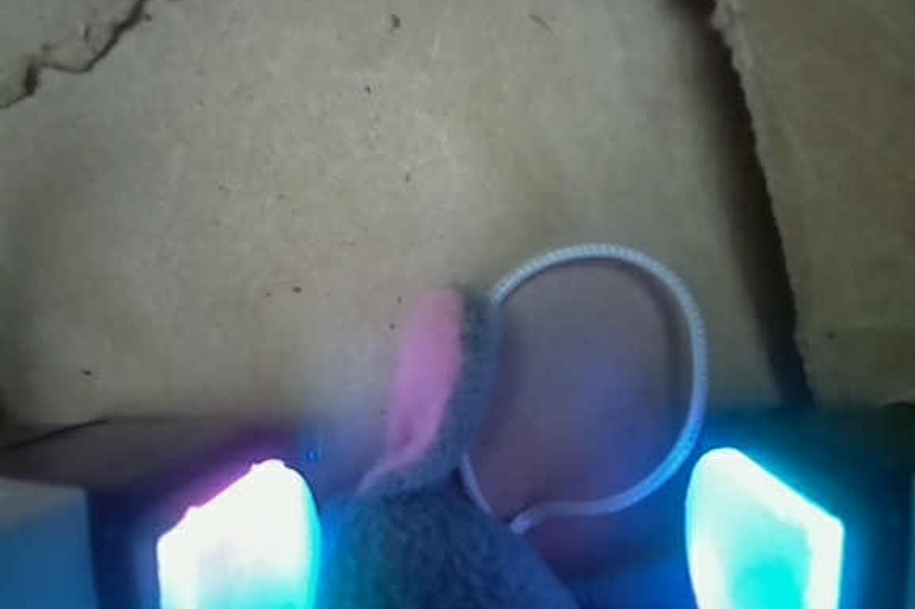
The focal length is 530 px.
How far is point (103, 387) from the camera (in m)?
0.068
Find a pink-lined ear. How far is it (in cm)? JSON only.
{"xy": [432, 359], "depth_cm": 7.1}
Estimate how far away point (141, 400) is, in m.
0.069
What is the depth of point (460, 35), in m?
0.070
